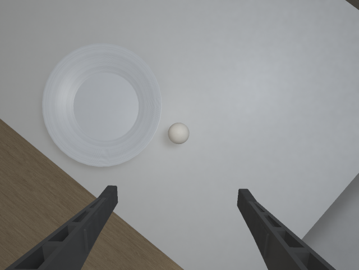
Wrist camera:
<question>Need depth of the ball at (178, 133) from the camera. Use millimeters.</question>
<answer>333 mm</answer>
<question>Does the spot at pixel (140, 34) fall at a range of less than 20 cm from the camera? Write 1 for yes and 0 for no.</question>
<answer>0</answer>
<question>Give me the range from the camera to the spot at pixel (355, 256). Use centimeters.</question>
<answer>29.0 cm</answer>
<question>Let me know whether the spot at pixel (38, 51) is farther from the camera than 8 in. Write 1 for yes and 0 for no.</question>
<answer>1</answer>
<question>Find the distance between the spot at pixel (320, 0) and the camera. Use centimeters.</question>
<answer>35.5 cm</answer>
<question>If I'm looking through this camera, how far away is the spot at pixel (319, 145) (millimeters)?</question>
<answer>361 mm</answer>
